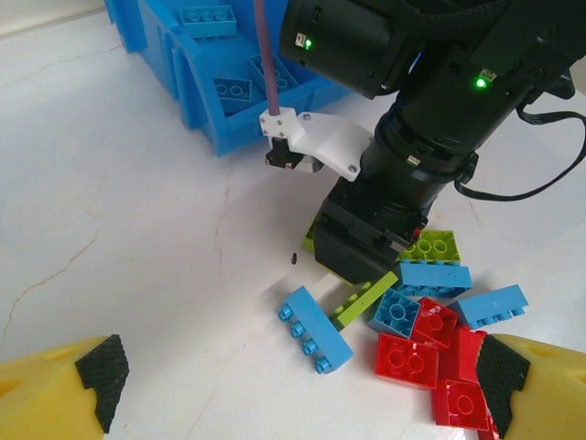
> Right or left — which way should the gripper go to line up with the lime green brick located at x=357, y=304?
Right
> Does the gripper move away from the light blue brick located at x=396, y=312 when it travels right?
No
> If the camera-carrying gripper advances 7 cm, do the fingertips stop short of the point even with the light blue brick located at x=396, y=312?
Yes
